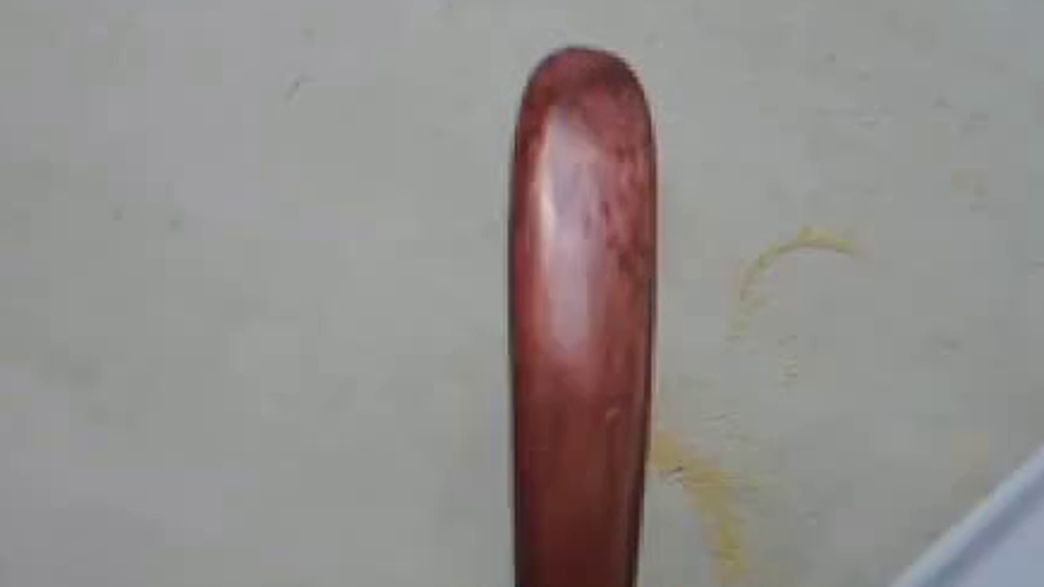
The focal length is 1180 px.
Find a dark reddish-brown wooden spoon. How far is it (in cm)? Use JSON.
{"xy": [585, 178], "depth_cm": 9.3}
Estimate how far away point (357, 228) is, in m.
0.29
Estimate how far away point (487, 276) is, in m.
0.30
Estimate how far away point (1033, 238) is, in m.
0.40
